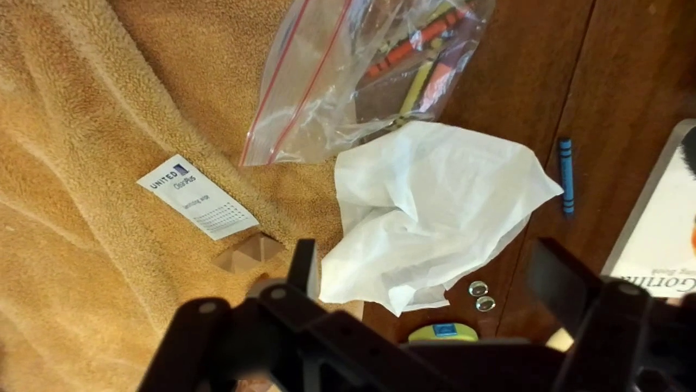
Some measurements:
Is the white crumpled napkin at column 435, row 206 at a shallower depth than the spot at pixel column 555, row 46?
no

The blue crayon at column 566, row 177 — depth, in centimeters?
33.2 centimeters

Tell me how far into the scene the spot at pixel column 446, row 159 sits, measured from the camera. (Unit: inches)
11.9 inches

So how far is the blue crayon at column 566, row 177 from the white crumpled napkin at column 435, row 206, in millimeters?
113 millimeters

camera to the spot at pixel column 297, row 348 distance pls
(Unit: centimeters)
9.8 centimeters

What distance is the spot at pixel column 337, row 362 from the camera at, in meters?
0.084 meters

